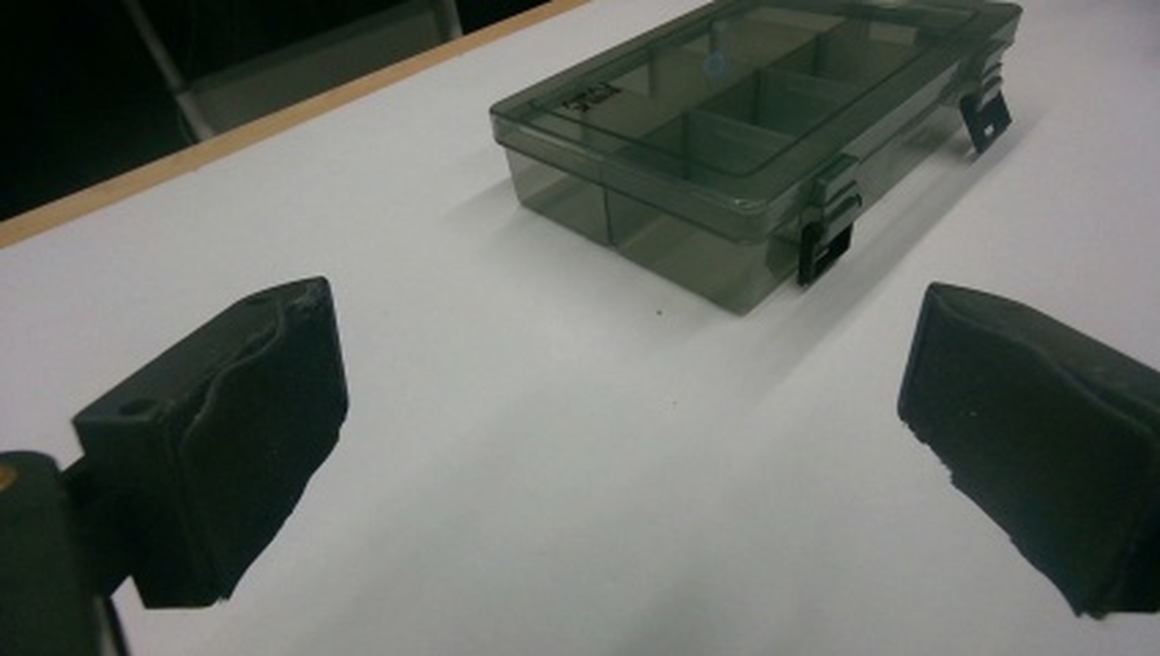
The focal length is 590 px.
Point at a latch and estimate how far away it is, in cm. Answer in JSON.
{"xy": [833, 211], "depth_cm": 19.6}
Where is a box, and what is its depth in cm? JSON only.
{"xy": [709, 146], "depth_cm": 23.3}
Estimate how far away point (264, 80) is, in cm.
153.0
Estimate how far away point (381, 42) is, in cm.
171.3
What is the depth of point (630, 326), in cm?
21.0
